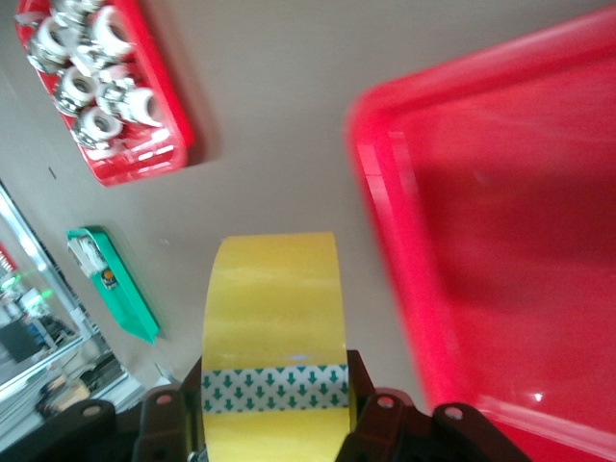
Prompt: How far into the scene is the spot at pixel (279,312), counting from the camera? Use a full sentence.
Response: From the look of it, the spot at pixel (279,312) is 13.5cm from the camera.

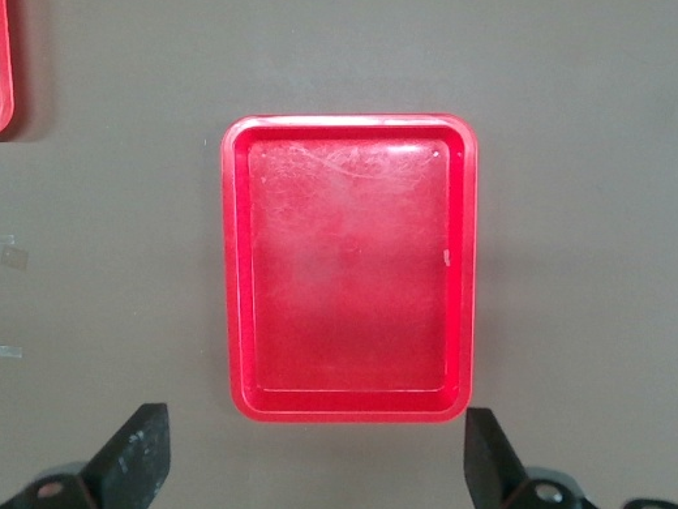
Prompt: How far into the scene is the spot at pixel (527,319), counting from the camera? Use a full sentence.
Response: From the look of it, the spot at pixel (527,319) is 56.3cm from the camera.

